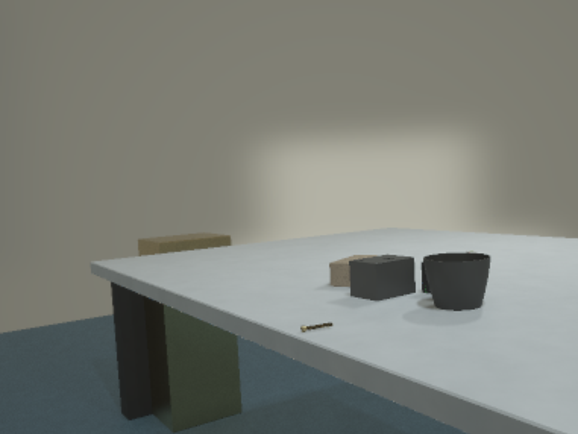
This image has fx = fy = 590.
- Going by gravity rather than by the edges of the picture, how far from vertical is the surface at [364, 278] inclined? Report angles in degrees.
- about 0 deg
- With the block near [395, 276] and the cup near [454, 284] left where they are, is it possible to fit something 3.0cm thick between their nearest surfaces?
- yes
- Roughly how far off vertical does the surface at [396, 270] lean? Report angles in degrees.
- about 0 deg
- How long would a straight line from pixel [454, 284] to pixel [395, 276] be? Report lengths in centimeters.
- about 13.0cm
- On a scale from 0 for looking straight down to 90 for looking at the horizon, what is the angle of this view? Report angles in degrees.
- about 87 deg
